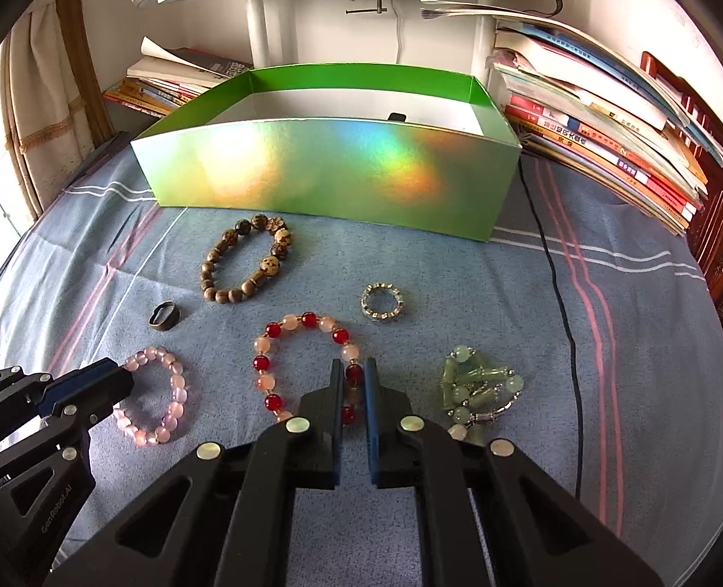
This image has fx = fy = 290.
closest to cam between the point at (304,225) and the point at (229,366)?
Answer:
The point at (229,366).
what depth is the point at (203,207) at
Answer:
20.3 cm.
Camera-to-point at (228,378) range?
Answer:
12.7 cm.
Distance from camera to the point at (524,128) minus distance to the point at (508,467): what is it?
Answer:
19.6 cm.
